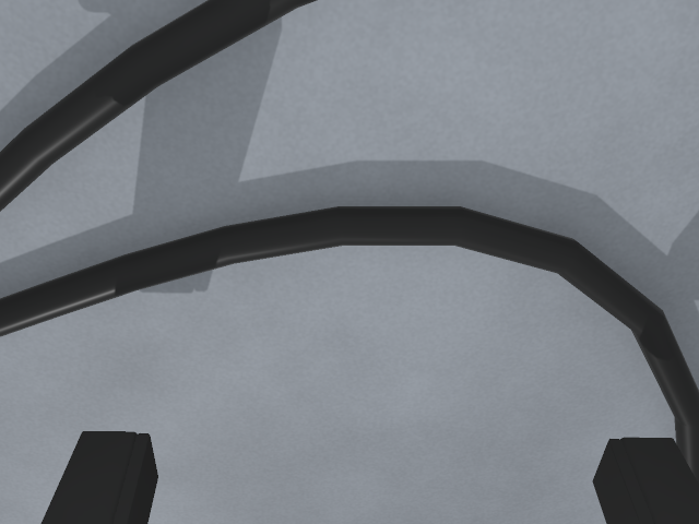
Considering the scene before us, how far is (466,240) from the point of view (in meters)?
0.110

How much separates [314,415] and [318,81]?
0.070 metres

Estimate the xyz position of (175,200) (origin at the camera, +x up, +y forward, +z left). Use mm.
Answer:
(10, 111, 27)

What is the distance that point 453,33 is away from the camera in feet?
0.316

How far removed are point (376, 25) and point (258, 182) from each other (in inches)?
1.17

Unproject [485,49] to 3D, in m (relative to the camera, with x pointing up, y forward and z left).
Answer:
(0.029, 0.098, -0.018)

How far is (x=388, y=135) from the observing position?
0.346 feet

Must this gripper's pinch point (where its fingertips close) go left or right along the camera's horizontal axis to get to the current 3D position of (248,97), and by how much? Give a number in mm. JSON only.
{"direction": "left", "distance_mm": 19}

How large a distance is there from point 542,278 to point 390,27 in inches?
2.01

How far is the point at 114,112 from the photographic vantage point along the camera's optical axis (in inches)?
3.79

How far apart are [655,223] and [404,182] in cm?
4.1

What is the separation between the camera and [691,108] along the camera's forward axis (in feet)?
0.340

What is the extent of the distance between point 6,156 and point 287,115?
4.0cm

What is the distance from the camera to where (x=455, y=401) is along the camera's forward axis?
0.463 ft

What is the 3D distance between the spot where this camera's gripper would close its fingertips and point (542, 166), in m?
0.055

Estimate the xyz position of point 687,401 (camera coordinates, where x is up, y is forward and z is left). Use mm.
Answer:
(-26, 133, -62)

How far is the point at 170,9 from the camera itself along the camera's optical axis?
93 millimetres

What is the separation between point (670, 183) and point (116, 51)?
83 millimetres

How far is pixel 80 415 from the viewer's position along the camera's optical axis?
5.58 inches

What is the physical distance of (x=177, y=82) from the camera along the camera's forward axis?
0.100m
